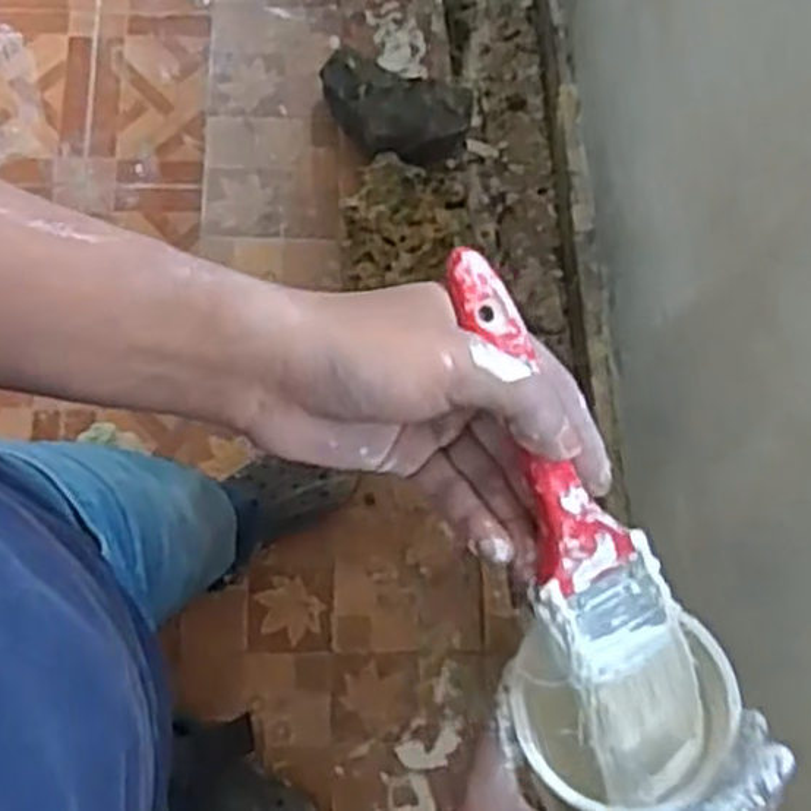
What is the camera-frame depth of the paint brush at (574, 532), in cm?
39.9
